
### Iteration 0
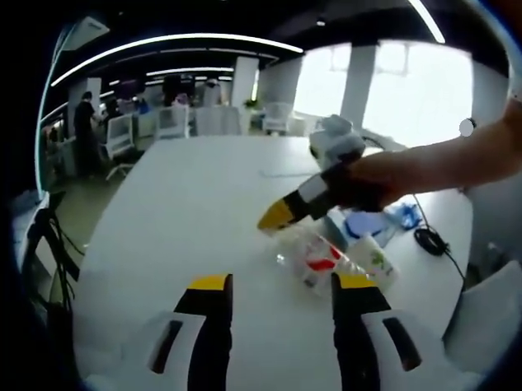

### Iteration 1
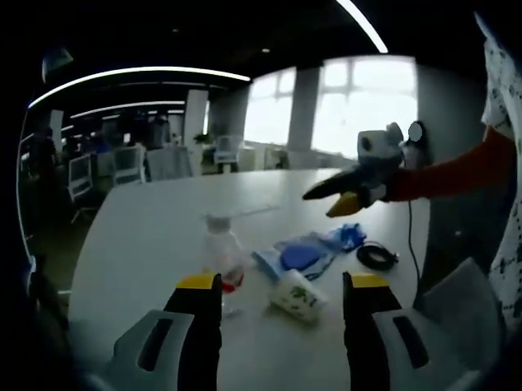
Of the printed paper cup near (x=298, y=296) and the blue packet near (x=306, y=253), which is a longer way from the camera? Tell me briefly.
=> Probably the blue packet.
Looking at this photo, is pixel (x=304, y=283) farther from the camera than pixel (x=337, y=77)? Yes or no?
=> no
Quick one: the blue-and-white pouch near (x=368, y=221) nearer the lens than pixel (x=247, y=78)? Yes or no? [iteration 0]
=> yes
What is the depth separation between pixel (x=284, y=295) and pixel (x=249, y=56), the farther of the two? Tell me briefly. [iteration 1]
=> About 287.6 cm.
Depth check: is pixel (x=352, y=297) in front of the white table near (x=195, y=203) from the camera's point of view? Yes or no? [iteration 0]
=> yes
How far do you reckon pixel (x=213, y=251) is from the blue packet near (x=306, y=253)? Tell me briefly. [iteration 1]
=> Around 27.0 cm.
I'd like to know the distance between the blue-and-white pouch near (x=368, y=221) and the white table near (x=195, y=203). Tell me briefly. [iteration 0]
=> About 38.6 cm, straight-line.
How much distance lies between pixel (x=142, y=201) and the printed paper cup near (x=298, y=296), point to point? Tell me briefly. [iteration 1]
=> Best guess: 70.4 cm.
